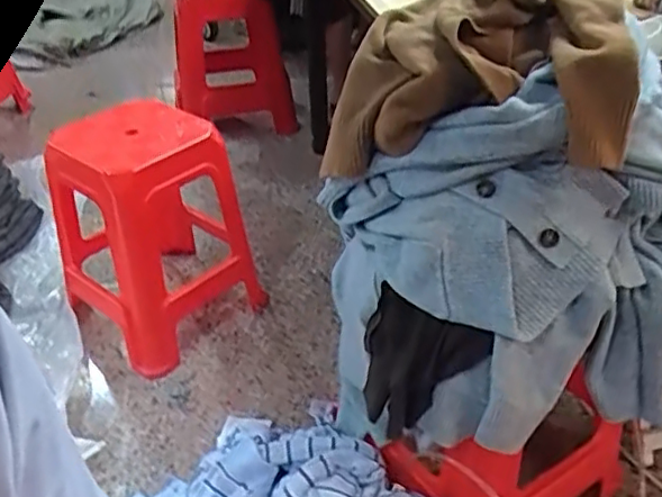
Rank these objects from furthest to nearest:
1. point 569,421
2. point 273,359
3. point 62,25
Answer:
point 62,25 > point 273,359 > point 569,421

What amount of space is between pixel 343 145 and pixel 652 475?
82.7cm

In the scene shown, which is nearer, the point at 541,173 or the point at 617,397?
the point at 541,173

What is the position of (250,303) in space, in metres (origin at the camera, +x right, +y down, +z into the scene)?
(-0.183, 0.124, 1.559)

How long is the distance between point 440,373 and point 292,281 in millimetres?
814

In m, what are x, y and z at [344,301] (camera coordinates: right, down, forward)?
(0.020, 0.080, 1.025)

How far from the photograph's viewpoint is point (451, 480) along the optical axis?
1037 mm

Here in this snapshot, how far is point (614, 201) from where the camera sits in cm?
81.5

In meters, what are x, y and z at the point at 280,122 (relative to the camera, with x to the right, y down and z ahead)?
(-0.161, -0.402, 2.184)

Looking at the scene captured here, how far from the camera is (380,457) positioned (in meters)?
1.07

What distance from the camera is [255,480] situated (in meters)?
1.05

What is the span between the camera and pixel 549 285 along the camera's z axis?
2.640 feet

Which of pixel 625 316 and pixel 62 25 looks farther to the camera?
pixel 62 25

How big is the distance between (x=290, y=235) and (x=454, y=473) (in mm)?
920

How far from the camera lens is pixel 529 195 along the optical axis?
31.01 inches

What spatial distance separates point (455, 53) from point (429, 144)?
0.11 metres

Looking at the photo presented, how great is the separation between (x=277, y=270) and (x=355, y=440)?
0.67m

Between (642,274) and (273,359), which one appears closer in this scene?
(642,274)

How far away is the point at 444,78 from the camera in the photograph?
2.541ft

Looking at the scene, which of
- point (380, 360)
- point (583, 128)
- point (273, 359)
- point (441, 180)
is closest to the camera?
point (583, 128)

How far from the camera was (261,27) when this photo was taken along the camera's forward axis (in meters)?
2.04

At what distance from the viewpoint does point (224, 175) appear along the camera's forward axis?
4.422 feet

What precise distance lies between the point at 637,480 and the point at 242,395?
74.8 cm
